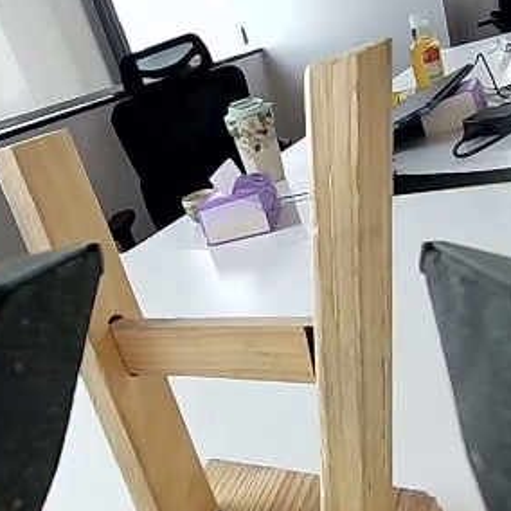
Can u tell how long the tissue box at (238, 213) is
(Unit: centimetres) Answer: Maybe 11cm.
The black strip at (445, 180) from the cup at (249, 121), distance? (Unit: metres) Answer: Looks like 0.37m.
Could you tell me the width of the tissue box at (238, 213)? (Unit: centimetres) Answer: Somewhere near 7cm.
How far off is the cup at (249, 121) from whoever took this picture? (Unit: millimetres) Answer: 934mm from the camera.
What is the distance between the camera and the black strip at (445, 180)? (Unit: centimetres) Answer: Depth: 71cm.
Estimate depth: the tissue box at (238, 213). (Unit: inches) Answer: I'd say 29in.
